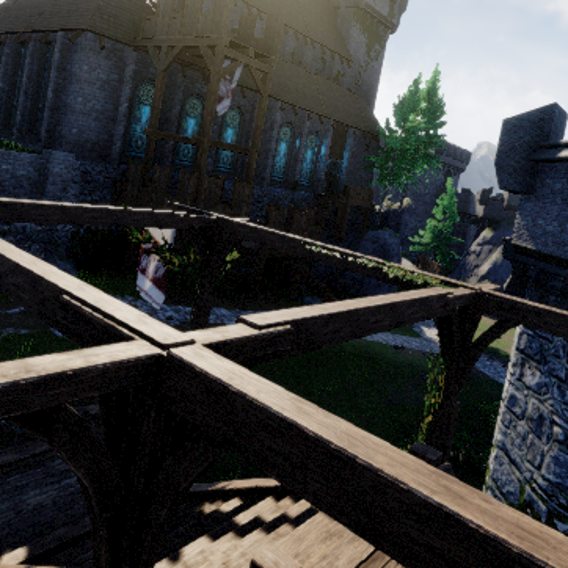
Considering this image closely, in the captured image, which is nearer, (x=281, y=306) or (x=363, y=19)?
(x=281, y=306)

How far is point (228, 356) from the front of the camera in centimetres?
388

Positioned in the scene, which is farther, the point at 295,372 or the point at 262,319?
the point at 295,372

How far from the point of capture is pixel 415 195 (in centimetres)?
6861

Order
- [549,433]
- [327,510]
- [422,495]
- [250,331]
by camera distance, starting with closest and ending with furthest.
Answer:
[422,495] < [327,510] < [250,331] < [549,433]

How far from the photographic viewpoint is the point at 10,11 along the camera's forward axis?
1173 inches

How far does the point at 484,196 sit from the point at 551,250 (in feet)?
154

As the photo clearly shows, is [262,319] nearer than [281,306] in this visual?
Yes

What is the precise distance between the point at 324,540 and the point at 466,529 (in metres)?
4.60

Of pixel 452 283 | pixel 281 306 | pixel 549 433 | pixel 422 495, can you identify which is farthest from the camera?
pixel 281 306

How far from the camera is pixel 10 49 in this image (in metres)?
27.8

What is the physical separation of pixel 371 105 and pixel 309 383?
110 feet

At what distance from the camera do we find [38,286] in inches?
178

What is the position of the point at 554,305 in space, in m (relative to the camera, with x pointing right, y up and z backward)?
(6.21, -0.47, -11.11)

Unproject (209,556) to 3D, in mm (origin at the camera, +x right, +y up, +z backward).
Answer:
(-866, -3297, -7004)

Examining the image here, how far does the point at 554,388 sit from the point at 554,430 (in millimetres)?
858

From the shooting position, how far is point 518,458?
39.6 feet

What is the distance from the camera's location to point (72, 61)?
78.6 feet

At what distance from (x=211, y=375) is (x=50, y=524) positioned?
838 centimetres

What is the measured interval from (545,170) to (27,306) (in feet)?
35.8

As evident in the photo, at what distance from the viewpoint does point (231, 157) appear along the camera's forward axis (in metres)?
31.4

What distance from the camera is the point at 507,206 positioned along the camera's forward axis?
168ft

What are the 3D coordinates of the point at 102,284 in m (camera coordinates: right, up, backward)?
(-7.12, 0.14, -21.23)
